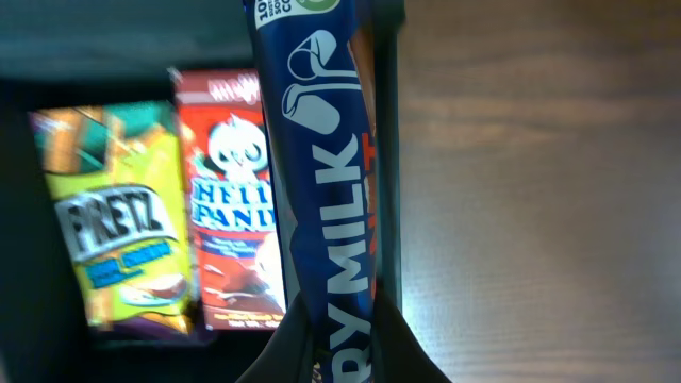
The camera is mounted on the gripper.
Question: I'm curious how long the yellow snack pack is. In centimetres, please. Leave out the unit.
Answer: 13.1

Question: Estimate how far from the lens the yellow snack pack is. In centimetres, please. Leave out the unit.
Answer: 18.3

Question: Find the depth of the Hello Panda box. In centimetres, please. Leave out the unit.
Answer: 17.6

